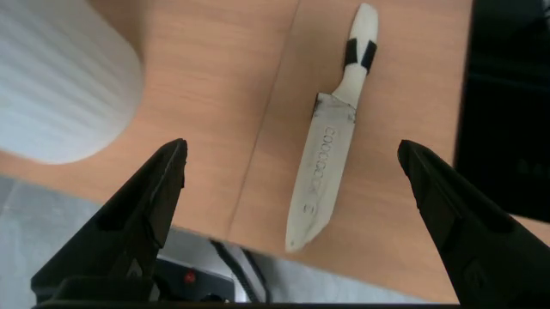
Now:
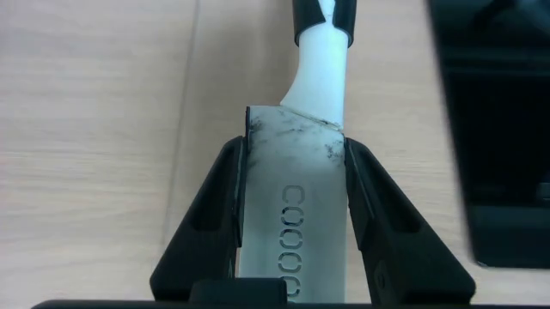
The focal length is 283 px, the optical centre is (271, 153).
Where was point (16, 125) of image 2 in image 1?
[177, 59]
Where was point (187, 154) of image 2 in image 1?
[277, 95]
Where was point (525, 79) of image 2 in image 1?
[537, 88]
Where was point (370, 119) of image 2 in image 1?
[405, 96]
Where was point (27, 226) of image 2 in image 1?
[179, 118]
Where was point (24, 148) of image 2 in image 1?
[181, 73]
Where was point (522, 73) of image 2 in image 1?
[536, 83]
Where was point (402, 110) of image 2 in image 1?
[430, 94]
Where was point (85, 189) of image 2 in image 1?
[213, 104]
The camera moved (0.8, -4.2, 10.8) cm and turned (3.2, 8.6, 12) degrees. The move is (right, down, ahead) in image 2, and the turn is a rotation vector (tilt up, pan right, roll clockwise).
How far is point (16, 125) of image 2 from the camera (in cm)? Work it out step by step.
Match in image 1: (177, 59)
Lens distortion: small
Without the rotation = (177, 59) rotated by (-3.2, -8.6, -12) degrees = (112, 97)
Shift in x = 112 - 16 = 96 px
Pixels from centre = 112 - 271 = -159 px
Depth = (focal length × move right - pixels from centre × move ahead) / shift = (283 × 0.8 - (-159) × 10.8) / 96 = (226.4 - (-1717.2)) / 96 = 1943.6 / 96 = 20.2 cm
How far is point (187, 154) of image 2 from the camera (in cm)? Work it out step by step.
Match in image 1: (277, 95)
Lens distortion: small
Without the rotation = (277, 95) rotated by (-3.2, -8.6, -12) degrees = (224, 115)
Shift in y = 115 - 154 = -39 px
Pixels from centre = 115 - 153 = -38 px
Depth = (focal length × move down - pixels from centre × move ahead) / shift = (283 × (-4.2) - (-38) × 10.8) / (-39) = (-1188.6 - (-410.4)) / (-39) = -778.2 / (-39) = 20.0 cm
